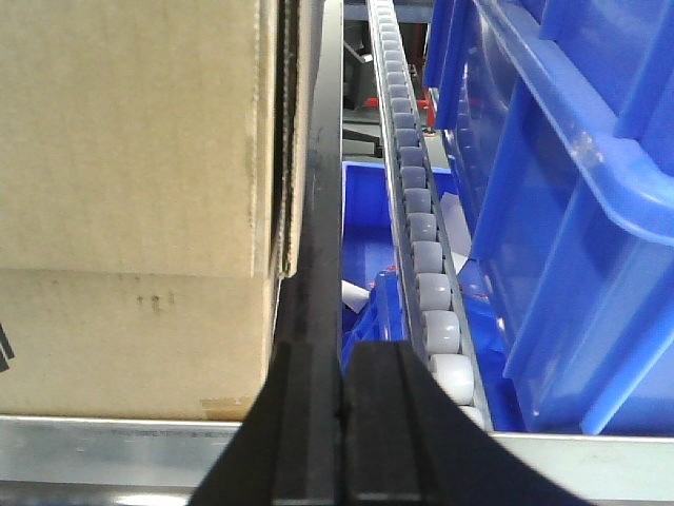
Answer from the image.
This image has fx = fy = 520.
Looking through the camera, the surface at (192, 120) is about 149 mm away.
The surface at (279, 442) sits 79 mm from the camera.
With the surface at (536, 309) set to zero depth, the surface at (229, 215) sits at -99 mm.
